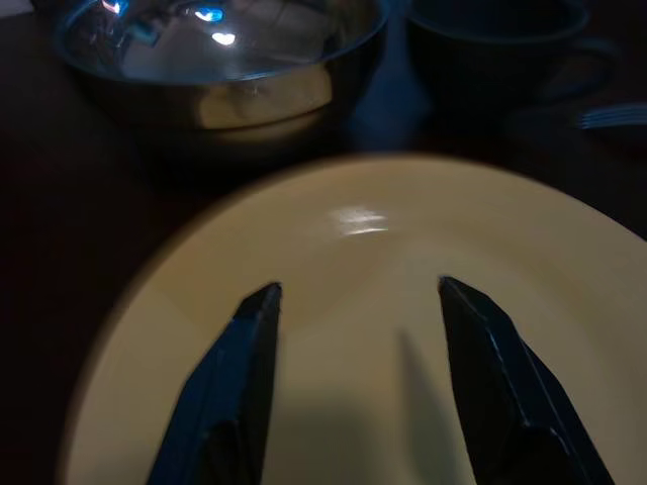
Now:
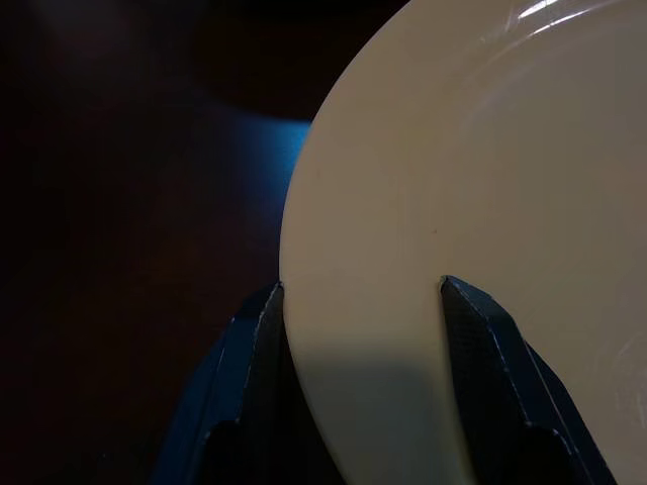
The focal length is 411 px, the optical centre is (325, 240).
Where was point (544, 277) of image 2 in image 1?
out of view
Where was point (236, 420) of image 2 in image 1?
on the gripper
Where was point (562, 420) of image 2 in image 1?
on the gripper
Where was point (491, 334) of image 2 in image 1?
on the gripper
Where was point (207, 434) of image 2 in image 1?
on the gripper
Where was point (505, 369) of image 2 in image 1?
on the gripper
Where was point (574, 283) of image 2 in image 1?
out of view
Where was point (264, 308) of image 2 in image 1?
on the gripper
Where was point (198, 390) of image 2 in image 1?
on the gripper
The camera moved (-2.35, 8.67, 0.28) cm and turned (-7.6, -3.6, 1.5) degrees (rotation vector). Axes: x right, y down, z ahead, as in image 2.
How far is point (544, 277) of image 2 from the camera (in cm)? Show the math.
In image 1: out of view, so can't triangulate
Depth by eye ≈ 10.8 cm
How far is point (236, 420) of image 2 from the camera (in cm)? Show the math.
In image 1: it moves with the camera, so can't triangulate
Depth by eye ≈ 6.7 cm
